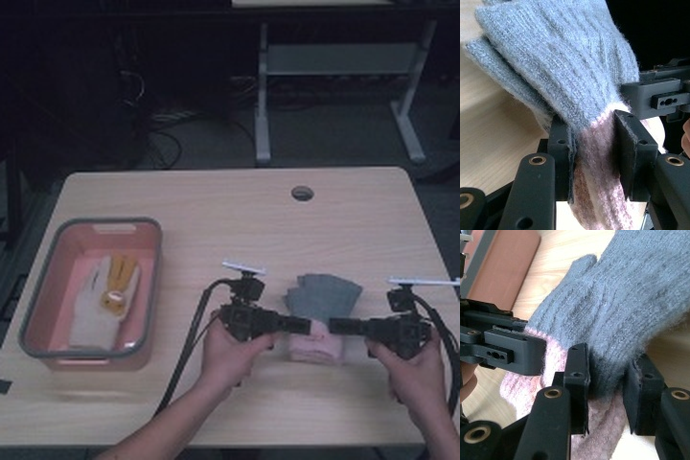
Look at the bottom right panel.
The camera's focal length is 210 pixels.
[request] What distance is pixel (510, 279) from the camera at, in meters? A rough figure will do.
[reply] 0.36 m
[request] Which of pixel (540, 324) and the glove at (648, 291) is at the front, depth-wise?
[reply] the glove at (648, 291)
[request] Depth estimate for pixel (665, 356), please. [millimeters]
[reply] 152 mm
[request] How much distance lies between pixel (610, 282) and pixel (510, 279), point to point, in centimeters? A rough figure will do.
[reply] 29 cm
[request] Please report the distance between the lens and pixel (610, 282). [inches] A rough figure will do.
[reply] 4 in
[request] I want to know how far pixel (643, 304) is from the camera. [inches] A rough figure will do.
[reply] 3 in
